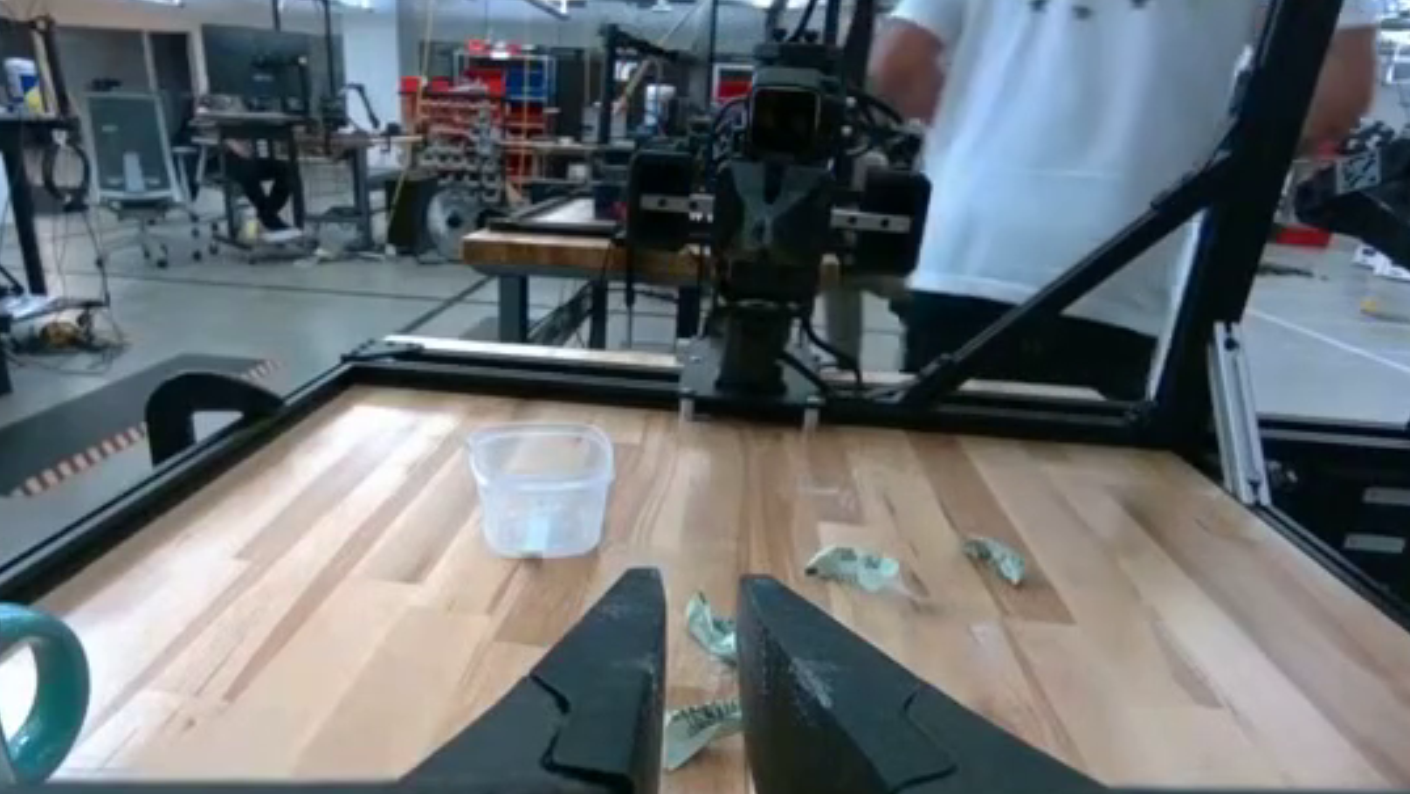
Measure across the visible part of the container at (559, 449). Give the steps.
Real span ≈ 7.2 cm
Opposite edges: (480, 491), (606, 491)
Apparent span = 606 − 480 = 126 px
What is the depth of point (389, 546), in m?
0.506
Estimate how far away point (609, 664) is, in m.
0.080
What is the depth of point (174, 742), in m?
0.344
